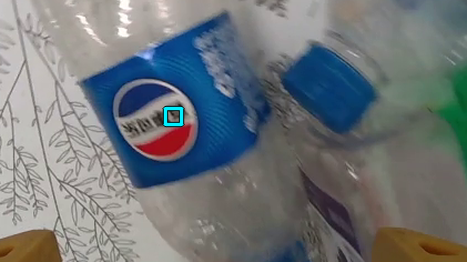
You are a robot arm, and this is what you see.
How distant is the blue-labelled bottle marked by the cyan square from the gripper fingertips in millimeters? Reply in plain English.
About 47 mm from the blue-labelled bottle marked by the cyan square.

